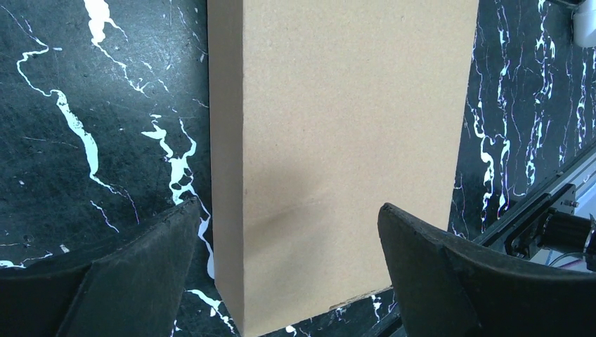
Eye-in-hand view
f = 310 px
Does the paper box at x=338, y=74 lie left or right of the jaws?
right
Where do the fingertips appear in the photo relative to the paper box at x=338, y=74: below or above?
below
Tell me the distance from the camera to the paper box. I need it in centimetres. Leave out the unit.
17.0
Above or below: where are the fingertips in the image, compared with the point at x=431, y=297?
above
